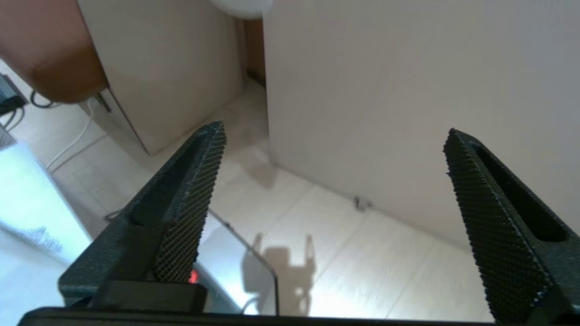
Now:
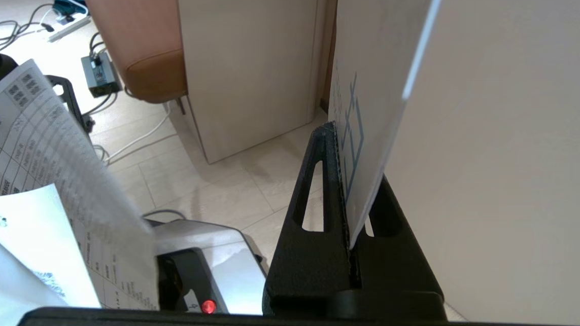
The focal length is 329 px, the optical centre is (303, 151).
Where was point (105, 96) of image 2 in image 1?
[10, 113]
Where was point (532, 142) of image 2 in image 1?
[431, 52]
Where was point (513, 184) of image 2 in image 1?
[426, 93]
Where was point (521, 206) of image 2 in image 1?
[436, 111]
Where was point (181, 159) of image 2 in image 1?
[120, 159]
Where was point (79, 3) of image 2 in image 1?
out of view
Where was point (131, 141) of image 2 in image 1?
[57, 153]
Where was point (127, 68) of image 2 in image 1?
[32, 70]
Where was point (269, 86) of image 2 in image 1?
[192, 64]
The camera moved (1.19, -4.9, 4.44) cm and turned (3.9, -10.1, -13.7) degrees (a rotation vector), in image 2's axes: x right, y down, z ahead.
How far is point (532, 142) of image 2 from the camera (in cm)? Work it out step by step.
Match in image 1: (431, 52)
Lens distortion: small
Corrected for the turn = (431, 52) rotated by (-3.9, 10.1, 13.7) degrees = (520, 110)
Parallax in y = 110 - 142 = -32 px
Pixels from centre = 110 - 151 = -41 px
Depth = (focal length * move down - pixels from centre * move ahead) / parallax = (329 * (-4.9) - (-41) * 4.44) / (-32) = (-1612.1 - (-182.04)) / (-32) = -1430.06 / (-32) = 44.7 cm
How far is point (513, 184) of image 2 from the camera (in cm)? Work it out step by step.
Match in image 1: (426, 93)
Lens distortion: small
Corrected for the turn = (426, 93) rotated by (-3.9, 10.1, 13.7) degrees = (505, 152)
Parallax in y = 152 - 184 = -32 px
Pixels from centre = 152 - 151 = 1 px
Depth = (focal length * move down - pixels from centre * move ahead) / parallax = (329 * (-4.9) - 1 * 4.44) / (-32) = (-1612.1 - 4.44) / (-32) = -1616.54 / (-32) = 50.5 cm
